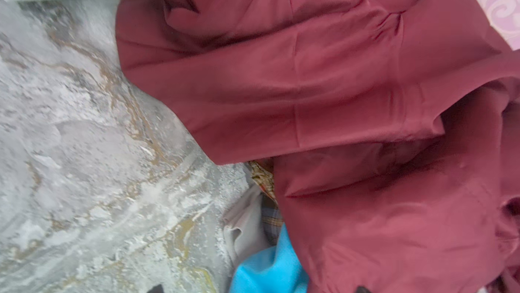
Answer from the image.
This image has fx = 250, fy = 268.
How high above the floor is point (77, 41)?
0.000 meters
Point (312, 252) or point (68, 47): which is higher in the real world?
Point (312, 252)
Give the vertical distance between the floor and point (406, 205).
0.125 meters
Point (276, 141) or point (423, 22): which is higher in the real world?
Point (423, 22)
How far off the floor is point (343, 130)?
0.098 meters
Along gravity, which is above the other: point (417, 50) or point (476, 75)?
Point (476, 75)
